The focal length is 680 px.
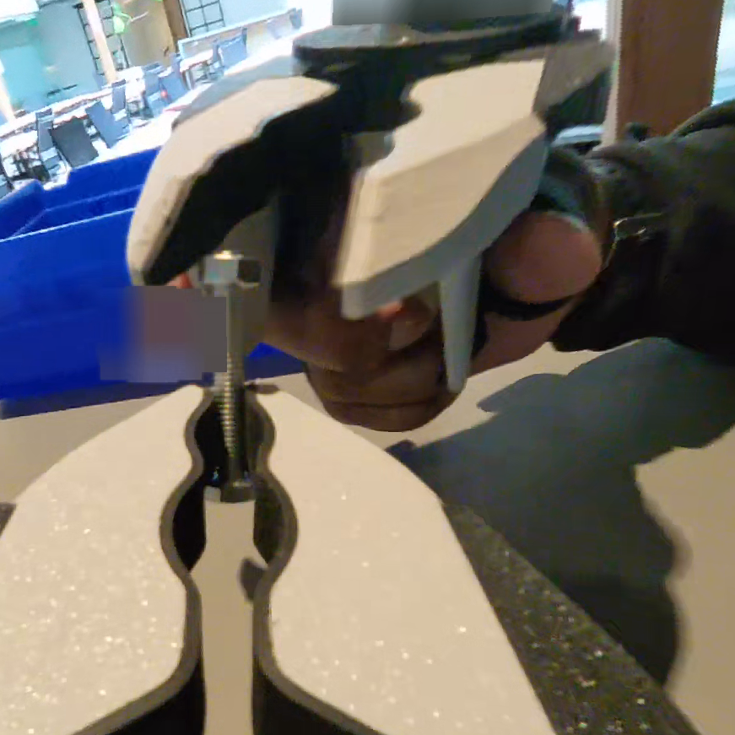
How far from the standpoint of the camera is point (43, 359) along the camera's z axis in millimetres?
400

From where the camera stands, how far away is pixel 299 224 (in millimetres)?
180

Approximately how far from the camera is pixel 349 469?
10.5 centimetres

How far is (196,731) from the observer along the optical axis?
0.071m

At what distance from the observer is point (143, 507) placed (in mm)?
90

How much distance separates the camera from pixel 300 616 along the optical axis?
7.7 centimetres

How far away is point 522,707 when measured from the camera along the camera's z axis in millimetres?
71

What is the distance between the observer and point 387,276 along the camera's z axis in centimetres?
11.1
